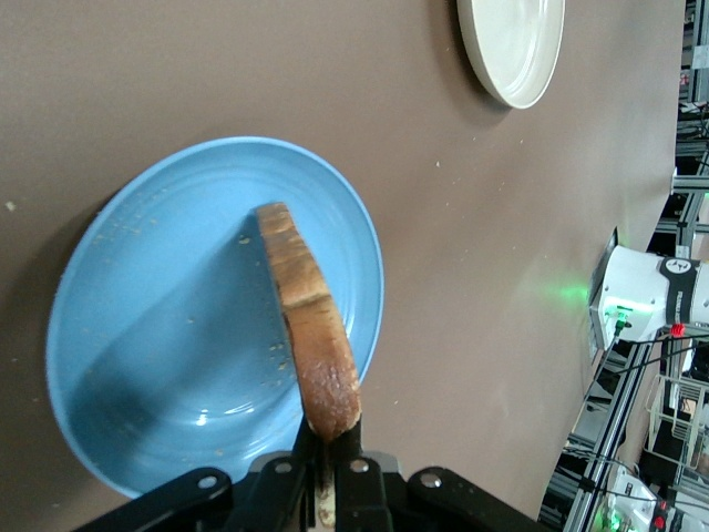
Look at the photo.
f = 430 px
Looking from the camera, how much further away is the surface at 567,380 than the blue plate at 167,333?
approximately 57.8 cm
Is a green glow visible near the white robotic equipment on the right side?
Yes, there is a green glow near the white equipment.
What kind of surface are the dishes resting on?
A plain brownish tabletop
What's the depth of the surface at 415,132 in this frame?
approximately 35.1 cm
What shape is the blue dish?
Round
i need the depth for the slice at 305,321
approximately 14.5 cm
